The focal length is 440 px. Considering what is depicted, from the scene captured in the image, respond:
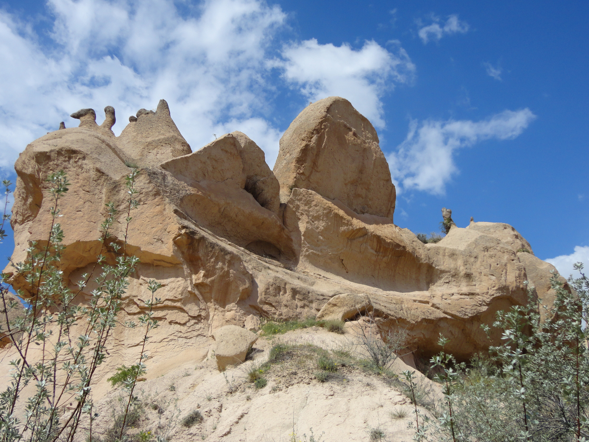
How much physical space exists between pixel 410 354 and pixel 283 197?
5.44m

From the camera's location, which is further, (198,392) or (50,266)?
(198,392)

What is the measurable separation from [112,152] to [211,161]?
7.26ft

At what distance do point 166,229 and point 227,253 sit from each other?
1.23 meters

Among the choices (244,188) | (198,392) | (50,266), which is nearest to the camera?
(50,266)

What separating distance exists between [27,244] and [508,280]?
12.4 m

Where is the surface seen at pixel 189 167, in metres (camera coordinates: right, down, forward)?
(-2.44, -1.23, 10.27)

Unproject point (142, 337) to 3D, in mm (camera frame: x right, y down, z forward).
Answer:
(-2625, 2005, 7613)

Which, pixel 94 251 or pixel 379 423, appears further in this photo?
pixel 94 251

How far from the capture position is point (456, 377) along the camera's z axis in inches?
142

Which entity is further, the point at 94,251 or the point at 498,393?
the point at 94,251

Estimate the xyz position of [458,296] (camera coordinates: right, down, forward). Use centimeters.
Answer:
(480, 219, 1285)

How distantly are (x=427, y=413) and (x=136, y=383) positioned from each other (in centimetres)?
427

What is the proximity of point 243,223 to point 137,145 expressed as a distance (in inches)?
169

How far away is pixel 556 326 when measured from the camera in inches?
212

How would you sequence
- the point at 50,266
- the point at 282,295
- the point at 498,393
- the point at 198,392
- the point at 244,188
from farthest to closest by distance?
the point at 244,188
the point at 282,295
the point at 198,392
the point at 498,393
the point at 50,266

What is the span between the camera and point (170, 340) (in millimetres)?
7576

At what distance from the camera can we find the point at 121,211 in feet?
27.5

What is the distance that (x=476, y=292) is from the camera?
12772mm

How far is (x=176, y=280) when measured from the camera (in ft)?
26.5

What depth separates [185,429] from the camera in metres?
5.70

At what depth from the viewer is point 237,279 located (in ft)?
28.1

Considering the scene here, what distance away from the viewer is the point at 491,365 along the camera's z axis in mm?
11586
